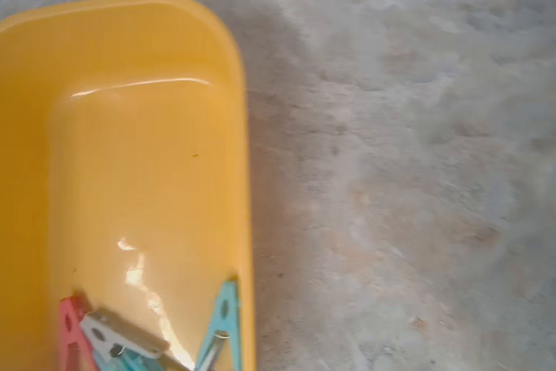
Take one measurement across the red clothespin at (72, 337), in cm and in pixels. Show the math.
Physical size ≈ 4.7 cm
Edges: (64, 299), (79, 370)
Size in the image = √((79 − 64)² + (370 − 299)²) = 73 px
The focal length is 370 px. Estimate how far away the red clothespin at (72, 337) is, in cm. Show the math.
Depth = focal length × physical size / size in the image = 370 × 4.7 / 73 = 23.8 cm
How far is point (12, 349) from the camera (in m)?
0.230
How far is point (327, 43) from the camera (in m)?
0.246
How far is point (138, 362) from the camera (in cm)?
23.5
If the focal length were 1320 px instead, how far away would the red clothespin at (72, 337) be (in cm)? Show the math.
Depth = focal length × physical size / size in the image = 1320 × 4.7 / 73 = 85.0 cm
